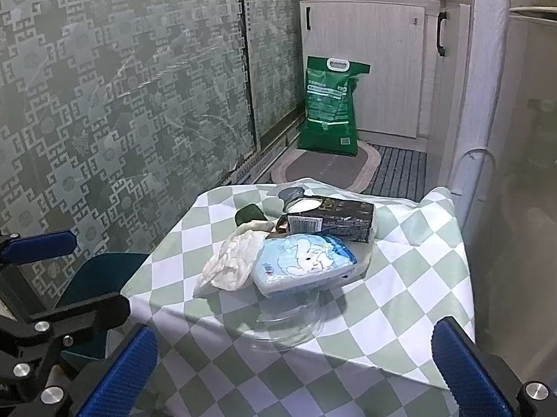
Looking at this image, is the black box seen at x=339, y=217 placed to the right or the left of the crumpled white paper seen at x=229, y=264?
Right
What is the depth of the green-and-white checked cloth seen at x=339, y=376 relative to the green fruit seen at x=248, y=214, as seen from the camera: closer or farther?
Closer
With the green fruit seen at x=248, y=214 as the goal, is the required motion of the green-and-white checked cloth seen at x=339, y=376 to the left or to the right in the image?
Left
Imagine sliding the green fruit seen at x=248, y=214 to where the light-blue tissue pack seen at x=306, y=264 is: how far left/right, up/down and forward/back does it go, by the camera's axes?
Right by 5.1 cm / down by 3.7 cm / back by 7.9 cm
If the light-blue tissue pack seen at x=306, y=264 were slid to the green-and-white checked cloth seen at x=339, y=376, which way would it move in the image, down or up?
Down
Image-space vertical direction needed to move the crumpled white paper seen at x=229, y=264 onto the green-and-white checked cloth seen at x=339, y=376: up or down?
Down
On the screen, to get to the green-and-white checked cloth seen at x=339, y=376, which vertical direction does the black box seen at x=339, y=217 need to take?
Down
